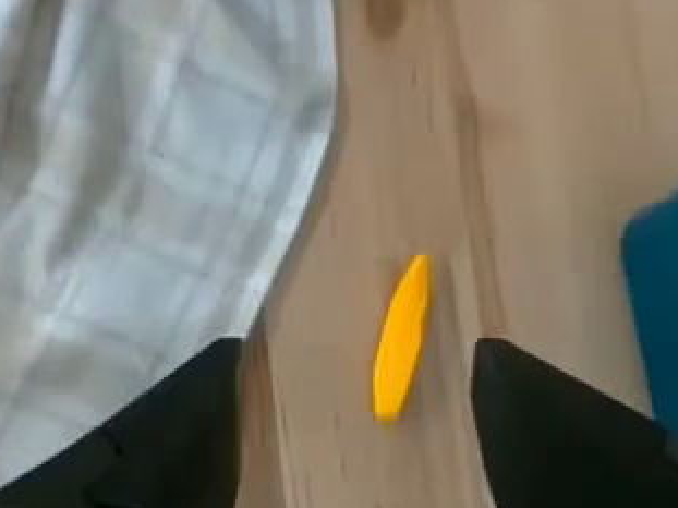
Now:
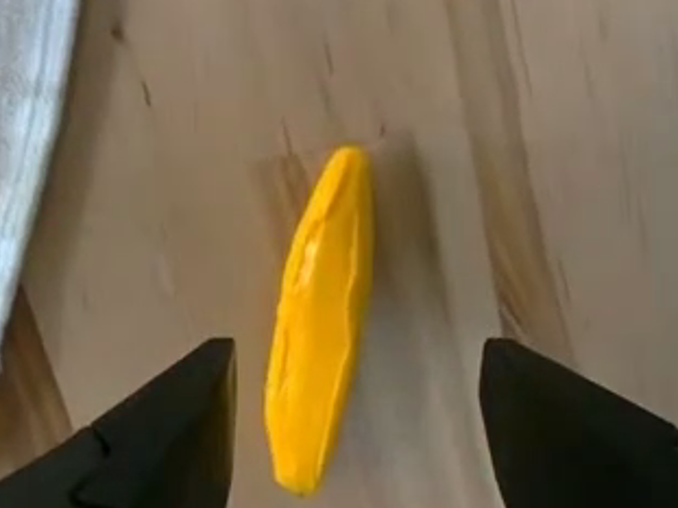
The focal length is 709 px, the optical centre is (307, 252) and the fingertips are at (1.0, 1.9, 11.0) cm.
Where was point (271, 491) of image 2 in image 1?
[370, 422]
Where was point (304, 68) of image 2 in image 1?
[400, 223]
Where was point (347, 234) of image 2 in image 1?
[419, 294]
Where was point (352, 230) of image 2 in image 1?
[422, 293]
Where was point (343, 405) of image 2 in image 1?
[413, 375]
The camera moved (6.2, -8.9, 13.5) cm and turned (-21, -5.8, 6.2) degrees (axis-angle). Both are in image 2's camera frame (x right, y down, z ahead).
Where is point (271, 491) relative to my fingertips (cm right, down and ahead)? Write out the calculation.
Match in image 1: (370, 422)
Lens distortion: small
Corrected for the turn = (370, 422) rotated by (21, 5.8, -6.2) degrees = (446, 148)
Parallax in y = 148 - 491 = -343 px
Pixels from centre = 148 - 252 = -104 px
Depth = (focal length × move down - pixels from centre × move ahead) / parallax = (709 × (-8.9) - (-104) × 13.5) / (-343) = (-6310.1 - (-1404)) / (-343) = -4906.1 / (-343) = 14.3 cm
Right of the camera = (x - centre x) × depth / focal length = (271 - 307) × 14.3 / 709 = -0.7 cm
Down from the camera = (y - centre y) × depth / focal length = (491 - 252) × 14.3 / 709 = 4.8 cm
Offset = (right, down, depth) - fingertips = (-0.7, 4.8, 14.3) - (1.0, 1.9, 11.0) = (-1.7, 2.9, 3.3) cm
Between the fingers? no
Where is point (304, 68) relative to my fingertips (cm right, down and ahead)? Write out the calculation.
Match in image 1: (400, 223)
Lens distortion: small
Corrected for the turn = (400, 223) rotated by (21, 5.8, -6.2) degrees = (468, -73)
Parallax in x = 468 - 304 = 164 px
Pixels from centre = 468 - 307 = 161 px
Depth = (focal length × move right - pixels from centre × move ahead) / parallax = (709 × 6.2 - 161 × 13.5) / 164 = (4395.8 - 2173.5) / 164 = 2222.3 / 164 = 13.6 cm
Right of the camera = (x - centre x) × depth / focal length = (304 - 307) × 13.6 / 709 = -0.1 cm
Down from the camera = (y - centre y) × depth / focal length = (68 - 252) × 13.6 / 709 = -3.5 cm
Offset = (right, down, depth) - fingertips = (-0.1, -3.5, 13.6) - (1.0, 1.9, 11.0) = (-1.1, -5.4, 2.6) cm
Between the fingers? no
